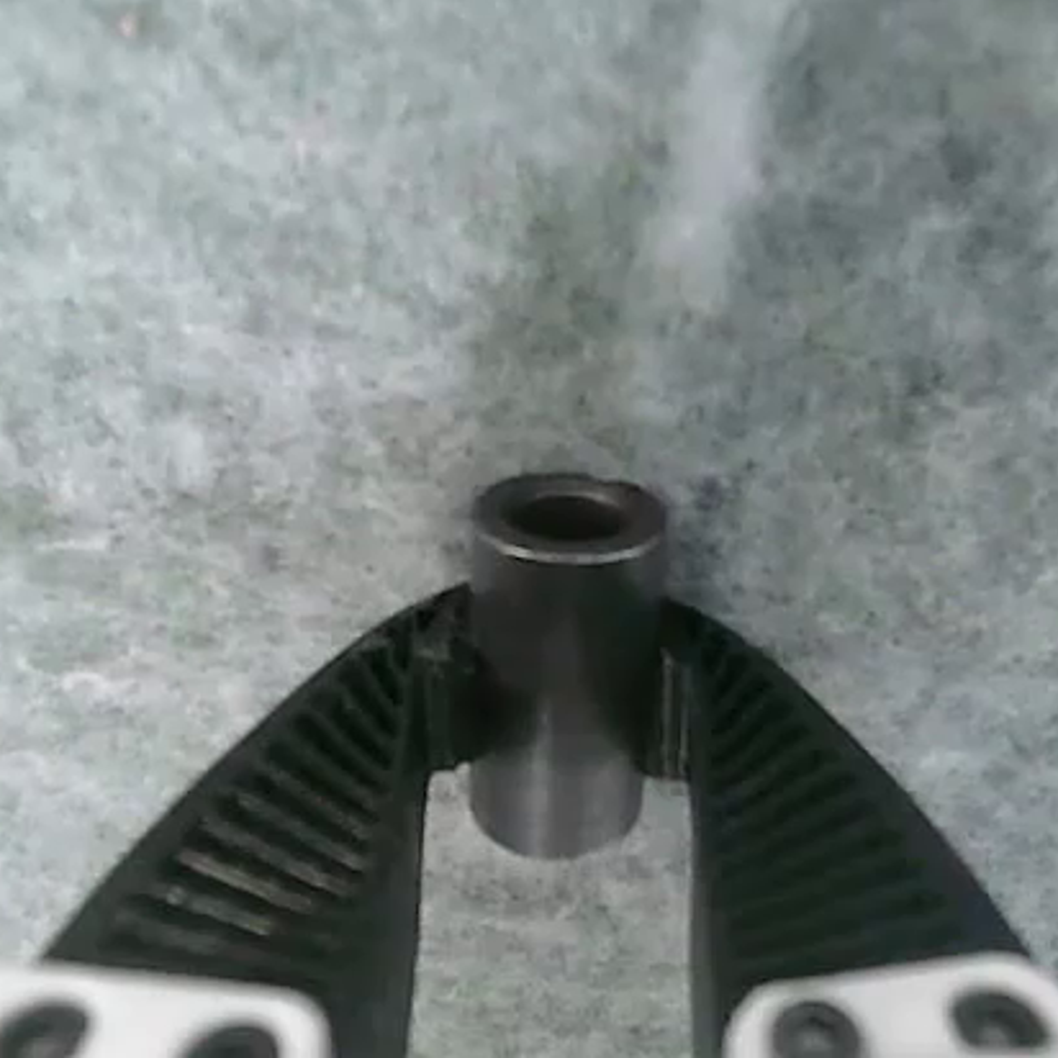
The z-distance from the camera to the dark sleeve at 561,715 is 11.1 cm.
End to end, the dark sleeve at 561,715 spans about 3.9 cm.
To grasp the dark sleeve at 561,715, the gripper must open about 1.8 cm.
